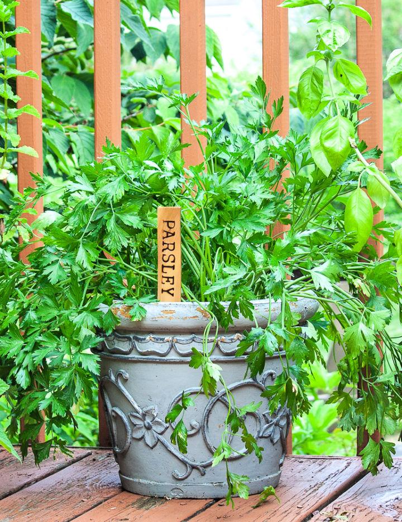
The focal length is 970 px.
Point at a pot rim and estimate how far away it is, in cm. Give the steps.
Position in the image: (201, 315)
Edge pixels: (104, 310), (316, 309)
Size in pixels = √((316 − 104)² + (310 − 309)²) = 212 px
Real size ≈ 26.0 cm
Depth = focal length × real size / size in pixels = 970 × 26.0 / 212 = 119.0 cm
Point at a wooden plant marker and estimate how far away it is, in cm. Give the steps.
Position in the image: (170, 254)
Edge pixels: (168, 207), (170, 301)
Size in pixels = √((170 − 168)² + (301 − 207)²) = 94 px
Real size ≈ 11.9 cm
Depth = focal length × real size / size in pixels = 970 × 11.9 / 94 = 122.8 cm
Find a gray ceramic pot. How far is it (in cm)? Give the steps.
Position in the image: (162, 384)
Edge pixels: (151, 304), (219, 496)
Size in pixels = √((219 − 151)² + (496 − 304)²) = 204 px
Real size ≈ 25.6 cm
Depth = focal length × real size / size in pixels = 970 × 25.6 / 204 = 121.7 cm
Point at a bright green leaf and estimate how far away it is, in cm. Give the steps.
Position in the image: (310, 91)
Edge pixels: (306, 117), (314, 65)
Size in pixels = √((314 − 306)² + (117 − 65)²) = 53 px
Real size ≈ 6.6 cm
Depth = focal length × real size / size in pixels = 970 × 6.6 / 53 = 120.8 cm
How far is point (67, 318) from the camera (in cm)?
117.2
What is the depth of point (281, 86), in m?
1.44
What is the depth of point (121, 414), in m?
1.24
